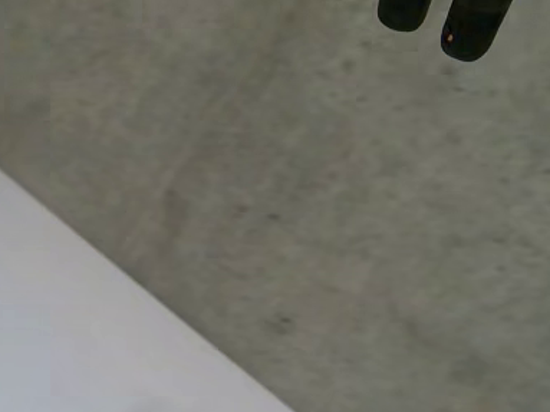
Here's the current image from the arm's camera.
**Please tell me the depth of the surface at (204, 56) as seen from the camera. Tell me briefly.**
Approximately 66.3 cm.

**Please compute the straight-line distance between the surface at (440, 299) and the surface at (338, 289). Tell me briefly.**
That's roughly 10.6 cm.

**Give me the depth of the surface at (529, 106). Tell me briefly.**
Its depth is about 58.3 cm.

**Estimate the distance between the camera and the surface at (234, 342). Tell me briefly.**
Maybe 66.9 cm.

**Checking: how far is the surface at (510, 38) from my camera right now? Tell me briefly.**
The camera is 58.3 cm from the surface at (510, 38).

**How far is the surface at (338, 289) from me, looking through this camera? Tell me briefly.**
Roughly 63.7 cm.

**Depth of the surface at (523, 259) from the viewer? Tell me briefly.**
Roughly 59.1 cm.

**Next, the distance between the surface at (204, 56) and the surface at (510, 38). Tell me briefly.**
About 33.1 cm, straight-line.

